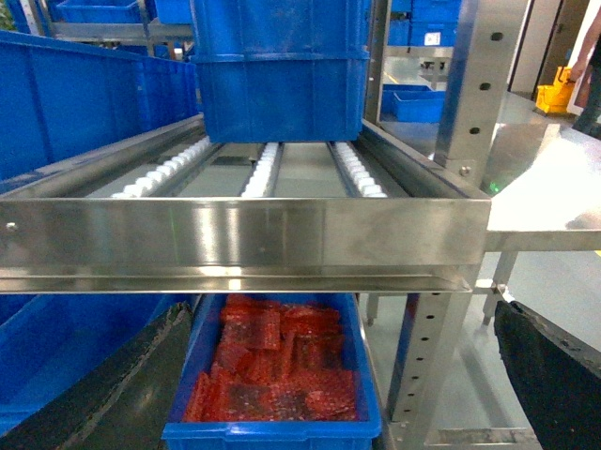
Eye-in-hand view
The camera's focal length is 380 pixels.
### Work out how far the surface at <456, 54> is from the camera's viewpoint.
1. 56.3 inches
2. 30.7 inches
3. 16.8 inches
3

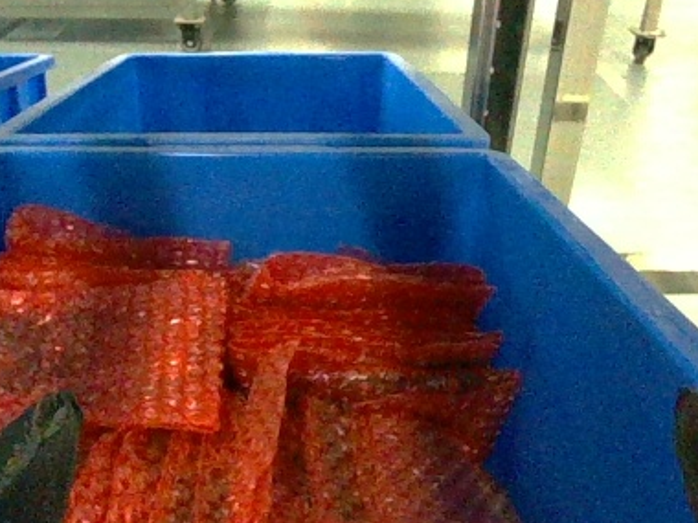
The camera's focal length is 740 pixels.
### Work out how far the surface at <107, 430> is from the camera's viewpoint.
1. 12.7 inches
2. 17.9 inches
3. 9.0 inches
1

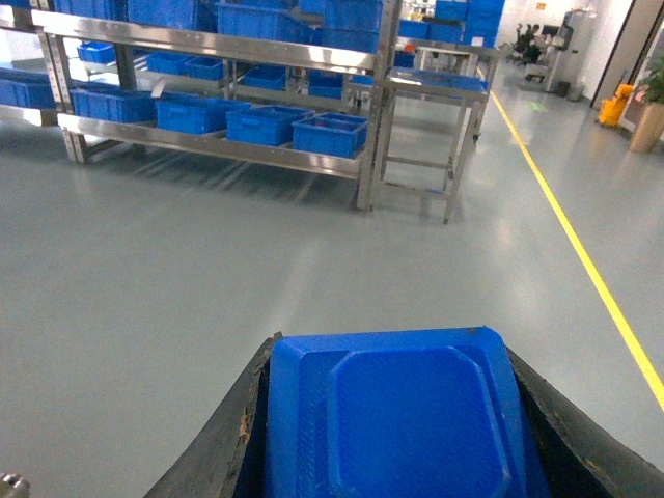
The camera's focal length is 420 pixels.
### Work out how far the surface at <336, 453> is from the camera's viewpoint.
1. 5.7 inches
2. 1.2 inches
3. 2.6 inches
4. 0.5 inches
3

